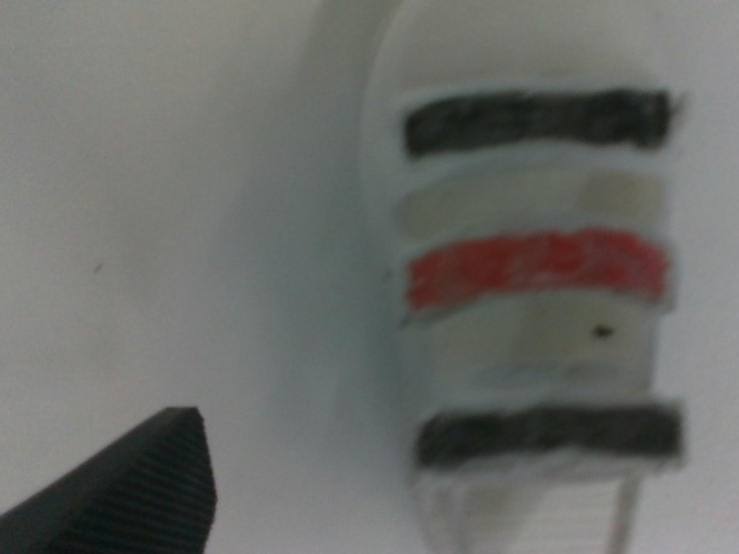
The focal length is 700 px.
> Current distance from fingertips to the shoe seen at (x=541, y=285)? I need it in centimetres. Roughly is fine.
The fingertips are 3 cm from the shoe seen at (x=541, y=285).
